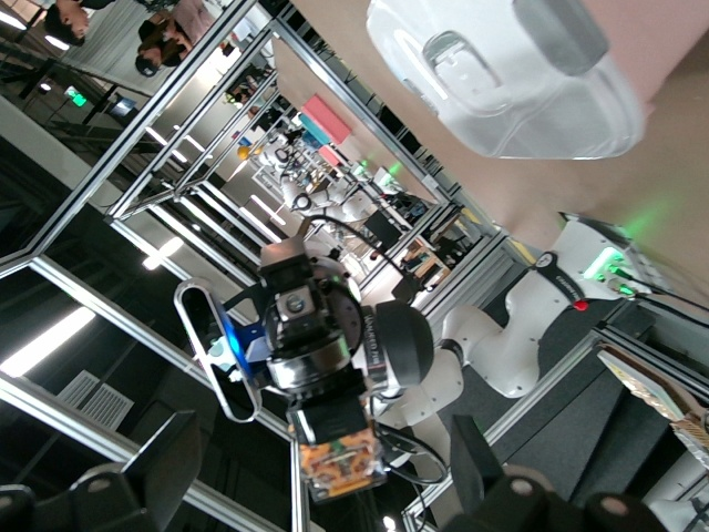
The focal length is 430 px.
- Check whether the switch at x=340, y=464 sits less than 3.5in away from the jaw tips.
[A] Yes [B] No
- B
